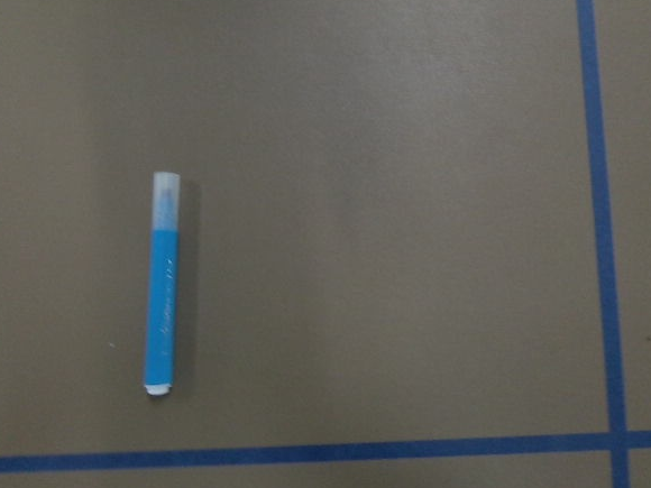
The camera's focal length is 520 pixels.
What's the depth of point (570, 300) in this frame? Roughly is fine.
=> 0.31 metres.
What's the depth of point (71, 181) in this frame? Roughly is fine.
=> 0.32 metres.
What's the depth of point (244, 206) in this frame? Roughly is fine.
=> 0.32 metres.
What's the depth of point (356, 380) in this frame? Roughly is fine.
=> 0.31 metres.
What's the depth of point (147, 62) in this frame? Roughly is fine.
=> 0.33 metres.
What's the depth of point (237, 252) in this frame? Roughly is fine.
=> 0.31 metres.
